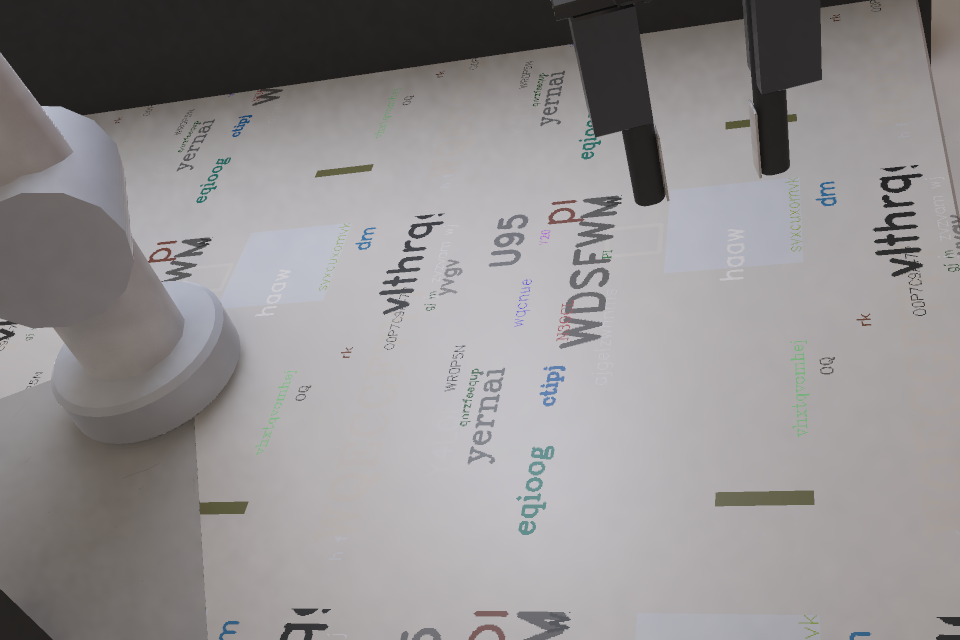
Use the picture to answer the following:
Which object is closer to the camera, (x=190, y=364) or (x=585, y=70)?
(x=585, y=70)

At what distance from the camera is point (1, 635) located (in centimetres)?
53.7

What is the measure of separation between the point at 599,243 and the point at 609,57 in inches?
13.09

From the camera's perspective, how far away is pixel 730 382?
0.617 m

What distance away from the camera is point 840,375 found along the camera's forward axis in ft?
1.967

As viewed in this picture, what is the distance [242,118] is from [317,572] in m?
0.499

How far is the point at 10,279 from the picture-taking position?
618 millimetres

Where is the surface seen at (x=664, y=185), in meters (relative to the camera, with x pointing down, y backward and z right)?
(-0.055, -0.453, 0.075)

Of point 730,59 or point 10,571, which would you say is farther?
point 730,59

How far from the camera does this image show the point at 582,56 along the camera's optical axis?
1.308 ft

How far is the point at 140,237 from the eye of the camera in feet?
2.887

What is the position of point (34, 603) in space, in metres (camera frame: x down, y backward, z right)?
(0.163, -0.638, -0.256)

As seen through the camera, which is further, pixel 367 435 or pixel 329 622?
pixel 367 435

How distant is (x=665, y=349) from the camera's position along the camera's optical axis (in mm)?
647

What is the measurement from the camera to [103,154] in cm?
66.1

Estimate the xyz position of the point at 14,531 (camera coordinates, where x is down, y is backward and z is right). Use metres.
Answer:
(0.130, -0.684, -0.286)

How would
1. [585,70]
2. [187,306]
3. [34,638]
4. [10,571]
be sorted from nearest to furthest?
[585,70]
[34,638]
[10,571]
[187,306]

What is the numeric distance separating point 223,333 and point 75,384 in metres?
0.099

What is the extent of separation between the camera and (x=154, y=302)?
69.3cm

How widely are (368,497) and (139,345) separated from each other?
18.2cm

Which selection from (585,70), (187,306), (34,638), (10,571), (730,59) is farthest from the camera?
(730,59)

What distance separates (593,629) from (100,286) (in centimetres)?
33.6

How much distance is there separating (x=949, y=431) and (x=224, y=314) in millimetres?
445
